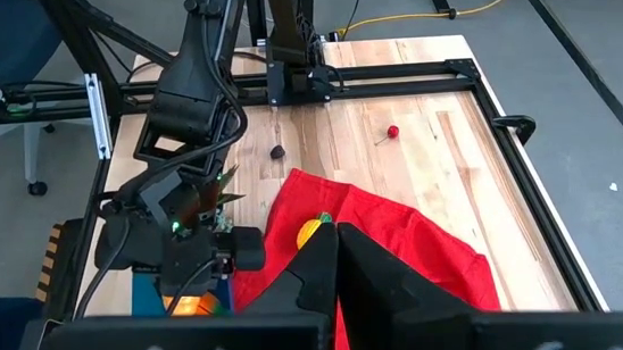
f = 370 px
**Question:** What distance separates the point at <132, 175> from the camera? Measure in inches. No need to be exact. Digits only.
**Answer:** 26

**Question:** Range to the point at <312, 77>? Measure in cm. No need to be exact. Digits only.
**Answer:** 73

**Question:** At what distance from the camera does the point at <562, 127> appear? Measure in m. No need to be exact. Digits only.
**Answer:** 1.91

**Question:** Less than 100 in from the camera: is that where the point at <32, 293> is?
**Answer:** Yes.

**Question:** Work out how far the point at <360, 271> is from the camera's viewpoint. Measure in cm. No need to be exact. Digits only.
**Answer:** 8

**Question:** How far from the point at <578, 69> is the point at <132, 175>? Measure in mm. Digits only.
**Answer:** 2501

